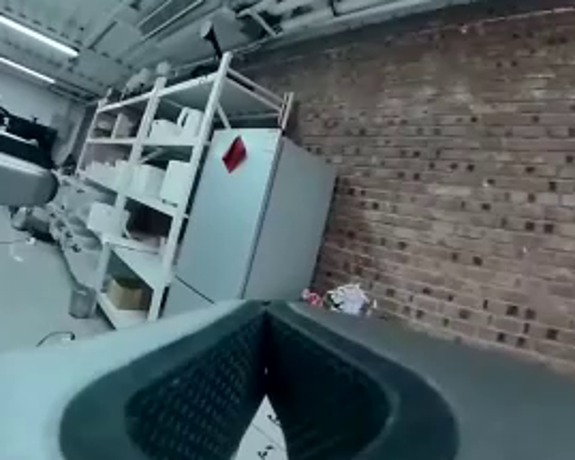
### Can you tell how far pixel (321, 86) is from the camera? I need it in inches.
approx. 82.7 in

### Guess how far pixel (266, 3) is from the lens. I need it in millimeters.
approx. 1933 mm

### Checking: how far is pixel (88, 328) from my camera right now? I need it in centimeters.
approx. 216.8 cm

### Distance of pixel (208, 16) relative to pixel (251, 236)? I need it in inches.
approx. 80.0 in

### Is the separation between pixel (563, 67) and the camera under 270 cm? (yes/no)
yes

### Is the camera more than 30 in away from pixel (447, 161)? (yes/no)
yes

